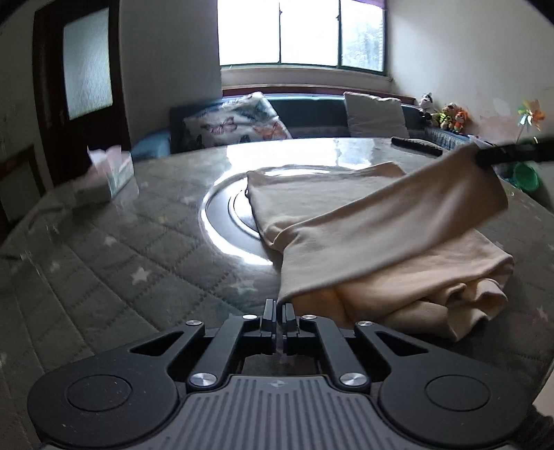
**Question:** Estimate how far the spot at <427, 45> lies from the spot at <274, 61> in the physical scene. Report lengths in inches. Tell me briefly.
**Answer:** Just about 64.6 inches.

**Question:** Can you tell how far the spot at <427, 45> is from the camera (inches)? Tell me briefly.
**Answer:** I'd say 66.9 inches.

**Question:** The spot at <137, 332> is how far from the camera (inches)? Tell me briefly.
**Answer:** Maybe 6.8 inches.

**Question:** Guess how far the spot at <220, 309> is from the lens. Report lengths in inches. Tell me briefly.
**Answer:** I'd say 7.7 inches.

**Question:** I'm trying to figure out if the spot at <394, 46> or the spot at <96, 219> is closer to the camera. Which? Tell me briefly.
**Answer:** the spot at <96, 219>

